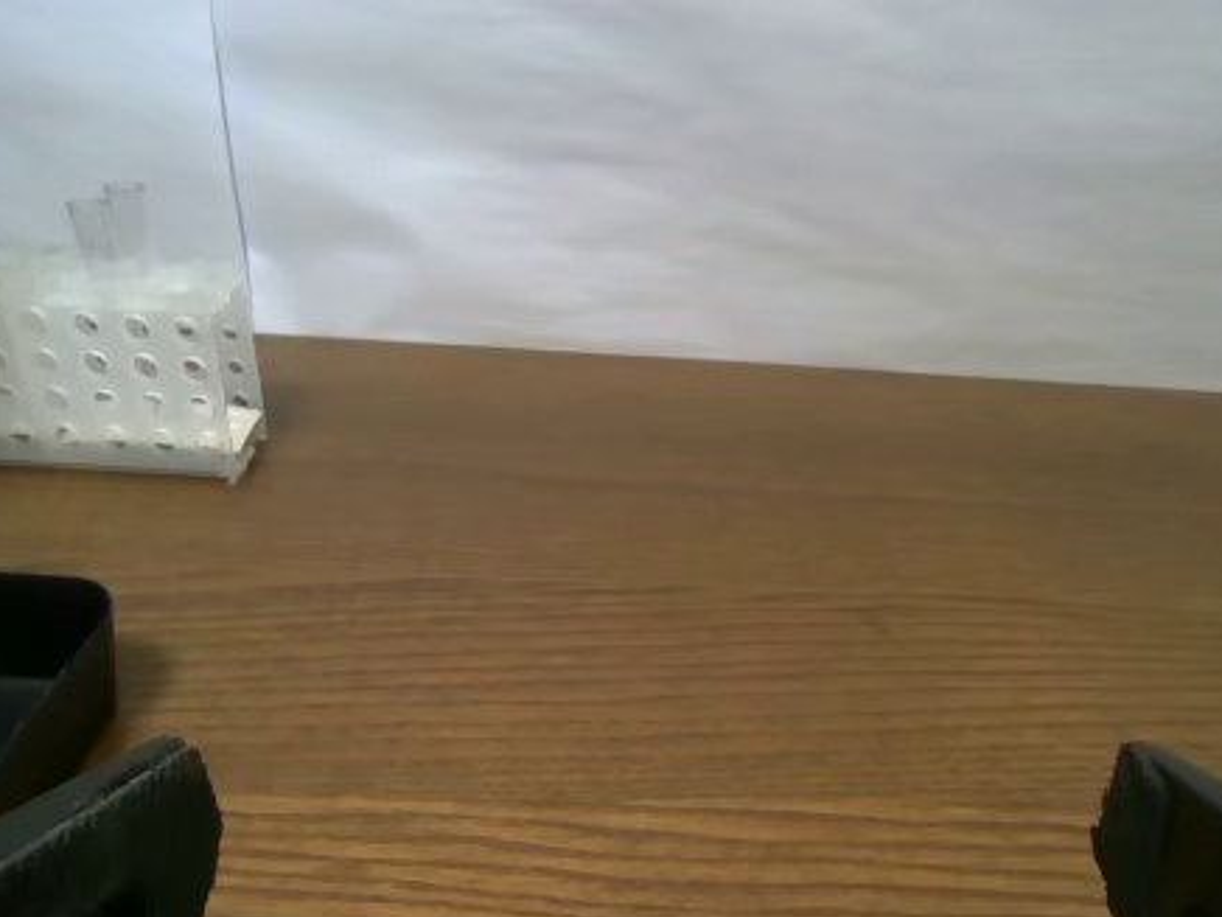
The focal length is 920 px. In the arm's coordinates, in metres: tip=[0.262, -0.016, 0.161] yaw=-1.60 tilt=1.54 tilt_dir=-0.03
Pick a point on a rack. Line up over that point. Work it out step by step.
Rack: pixel (46, 357)
Where the gripper would land: below the picture
Error right in the picture ≈ -0.275 m
Error up in the picture ≈ 0.320 m
Picture right, in the arm's axes = (cos(yaw), sin(yaw)) = (cos(-1.60), sin(-1.60)) = (-0.029, -1.000)
Picture up, in the arm's axes = (-sin(yaw), cos(yaw)) = (1.000, -0.029)
Move = error right * picture right + error up * picture up = -0.275 * (-0.029, -1.000) + 0.320 * (1.000, -0.029) = (0.328, 0.266) m
New position = tip + move = (0.262, -0.016) + (0.328, 0.266) = (0.590, 0.250) m
Length of the move = sqrt(0.328^2 + 0.266^2) = 0.422 m
Lined up before moving (within 0.02 m)? 0.422 >= 0.02, so no
